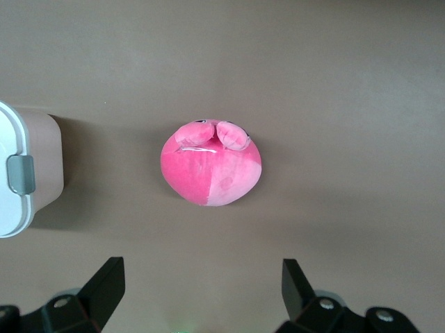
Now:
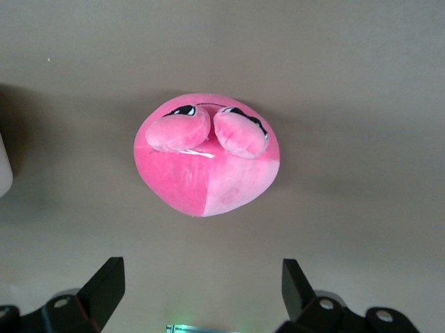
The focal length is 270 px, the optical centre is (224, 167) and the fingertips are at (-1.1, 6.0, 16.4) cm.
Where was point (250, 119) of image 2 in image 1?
[238, 126]
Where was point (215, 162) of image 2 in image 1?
[217, 156]
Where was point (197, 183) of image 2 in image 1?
[205, 172]
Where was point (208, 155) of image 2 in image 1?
[213, 151]
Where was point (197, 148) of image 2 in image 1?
[205, 147]
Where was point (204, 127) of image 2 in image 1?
[211, 128]
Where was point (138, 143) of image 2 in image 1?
[165, 150]
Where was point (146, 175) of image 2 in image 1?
[169, 172]
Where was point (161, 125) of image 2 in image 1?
[186, 127]
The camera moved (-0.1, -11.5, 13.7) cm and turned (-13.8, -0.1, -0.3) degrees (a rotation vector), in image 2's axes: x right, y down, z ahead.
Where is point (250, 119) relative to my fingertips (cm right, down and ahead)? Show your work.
Same point in image 1: (238, 126)
Lens distortion: small
Without the rotation = (238, 126) rotated by (13.8, 0.1, 0.3) degrees = (240, 56)
Shift in y = 56 - 119 = -63 px
Pixels from centre = 56 - 167 = -111 px
Depth = (focal length * move down - pixels from centre * move ahead) / shift = (270 * (-11.5) - (-111) * 13.7) / (-63) = (-3105 - (-1520.7)) / (-63) = -1584.3 / (-63) = 25.1 cm
Right of the camera = (x - centre x) * depth / focal length = (250 - 224) * 25.1 / 270 = 2.4 cm
Down from the camera = (y - centre y) * depth / focal length = (119 - 167) * 25.1 / 270 = -4.5 cm
Offset = (right, down, depth) - fingertips = (2.4, -4.5, 25.1) - (-1.1, 6.0, 16.4) = (3.5, -10.5, 8.7) cm
Between the fingers? no
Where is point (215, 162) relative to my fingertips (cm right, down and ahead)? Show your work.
Same point in image 1: (217, 156)
Lens distortion: small
Without the rotation = (217, 156) rotated by (13.8, 0.1, 0.3) degrees = (217, 89)
Shift in y = 89 - 162 = -73 px
Pixels from centre = 89 - 167 = -78 px
Depth = (focal length * move down - pixels from centre * move ahead) / shift = (270 * (-11.5) - (-78) * 13.7) / (-73) = (-3105 - (-1068.6)) / (-73) = -2036.4 / (-73) = 27.9 cm
Right of the camera = (x - centre x) * depth / focal length = (215 - 224) * 27.9 / 270 = -0.9 cm
Down from the camera = (y - centre y) * depth / focal length = (162 - 167) * 27.9 / 270 = -0.5 cm
Offset = (right, down, depth) - fingertips = (-0.9, -0.5, 27.9) - (-1.1, 6.0, 16.4) = (0.2, -6.5, 11.5) cm
Between the fingers? no
